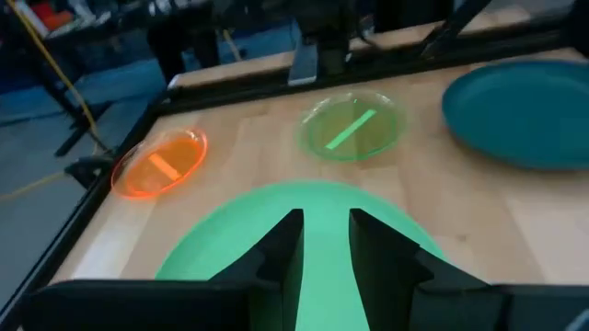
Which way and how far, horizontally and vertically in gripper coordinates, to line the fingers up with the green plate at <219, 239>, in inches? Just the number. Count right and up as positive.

[-3.8, -5.1]

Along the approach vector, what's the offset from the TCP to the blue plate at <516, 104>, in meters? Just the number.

0.279

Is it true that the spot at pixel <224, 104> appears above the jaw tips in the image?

Yes.

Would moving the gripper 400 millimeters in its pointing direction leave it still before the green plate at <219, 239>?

No.

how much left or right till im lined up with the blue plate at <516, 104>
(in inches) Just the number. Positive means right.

+10.4

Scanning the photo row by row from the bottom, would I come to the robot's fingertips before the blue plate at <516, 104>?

Yes.

